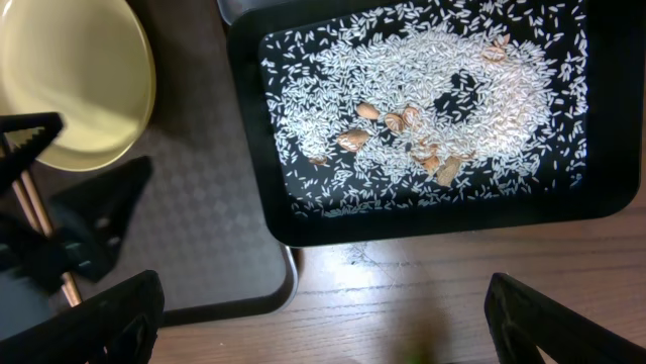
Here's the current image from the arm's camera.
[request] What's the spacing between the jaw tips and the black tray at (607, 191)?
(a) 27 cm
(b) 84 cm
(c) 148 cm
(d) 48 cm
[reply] (a)
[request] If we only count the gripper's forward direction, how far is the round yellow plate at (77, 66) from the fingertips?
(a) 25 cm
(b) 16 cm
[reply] (a)
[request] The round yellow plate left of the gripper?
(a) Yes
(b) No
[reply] (a)
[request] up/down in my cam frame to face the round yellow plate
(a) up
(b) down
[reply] (a)
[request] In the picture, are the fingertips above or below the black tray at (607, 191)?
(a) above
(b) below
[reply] (b)
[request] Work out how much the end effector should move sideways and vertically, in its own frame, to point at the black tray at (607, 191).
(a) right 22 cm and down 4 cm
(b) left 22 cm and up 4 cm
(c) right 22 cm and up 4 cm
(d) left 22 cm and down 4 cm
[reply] (a)
